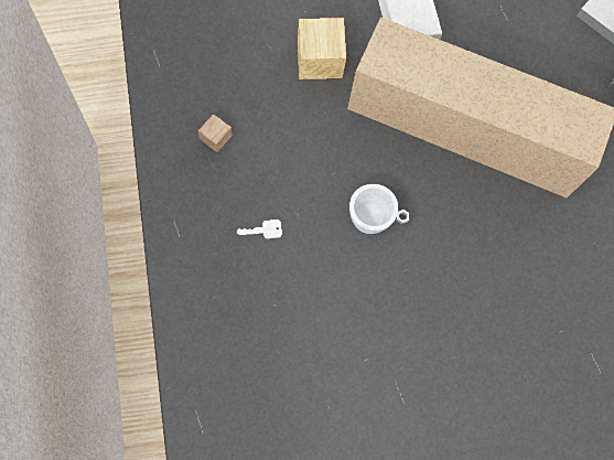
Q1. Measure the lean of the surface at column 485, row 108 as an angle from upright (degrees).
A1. 90

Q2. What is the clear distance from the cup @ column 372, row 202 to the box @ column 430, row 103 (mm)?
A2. 84

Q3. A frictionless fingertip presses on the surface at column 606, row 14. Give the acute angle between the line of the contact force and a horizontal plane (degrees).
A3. 90

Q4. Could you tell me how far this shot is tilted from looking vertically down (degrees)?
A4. 17

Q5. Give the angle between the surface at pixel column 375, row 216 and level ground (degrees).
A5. 1

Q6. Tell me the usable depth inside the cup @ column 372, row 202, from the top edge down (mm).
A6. 36

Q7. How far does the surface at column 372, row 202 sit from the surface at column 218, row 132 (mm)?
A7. 181

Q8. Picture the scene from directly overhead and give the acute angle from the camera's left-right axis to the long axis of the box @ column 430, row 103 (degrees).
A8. 23

